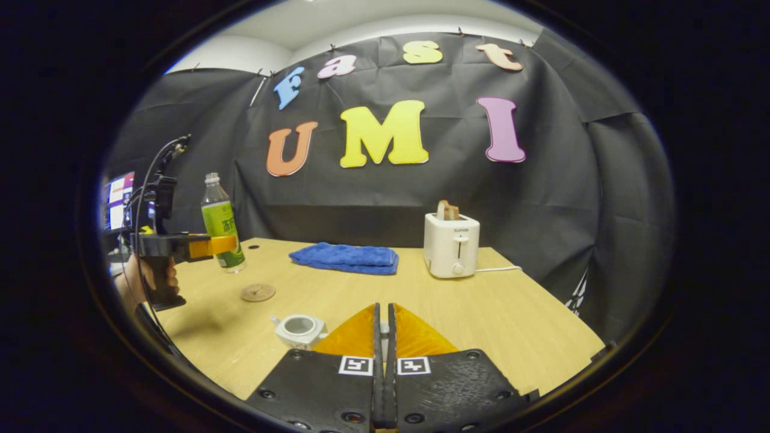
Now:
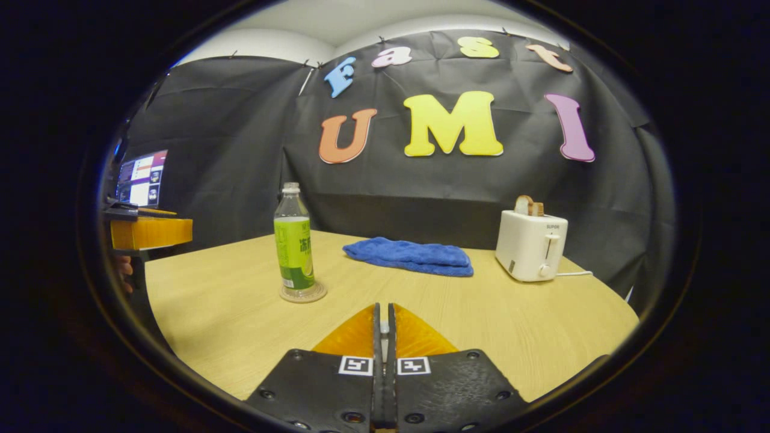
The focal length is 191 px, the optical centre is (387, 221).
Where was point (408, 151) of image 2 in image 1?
[343, 163]
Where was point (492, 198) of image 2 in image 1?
[417, 203]
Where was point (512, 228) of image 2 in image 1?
[429, 231]
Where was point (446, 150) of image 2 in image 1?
[376, 160]
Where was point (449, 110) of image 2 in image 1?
[380, 122]
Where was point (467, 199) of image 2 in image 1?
[394, 205]
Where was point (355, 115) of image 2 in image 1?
[298, 128]
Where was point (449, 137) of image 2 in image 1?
[379, 148]
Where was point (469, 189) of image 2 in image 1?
[396, 195]
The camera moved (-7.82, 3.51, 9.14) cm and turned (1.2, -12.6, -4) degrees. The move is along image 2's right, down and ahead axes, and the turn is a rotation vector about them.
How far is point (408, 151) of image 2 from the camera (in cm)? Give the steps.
Match in image 1: (343, 163)
Lens distortion: too large to triangulate
Estimated depth ≈ 66.2 cm
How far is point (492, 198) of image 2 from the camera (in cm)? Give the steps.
Match in image 1: (417, 203)
Lens distortion: too large to triangulate
Estimated depth ≈ 54.4 cm
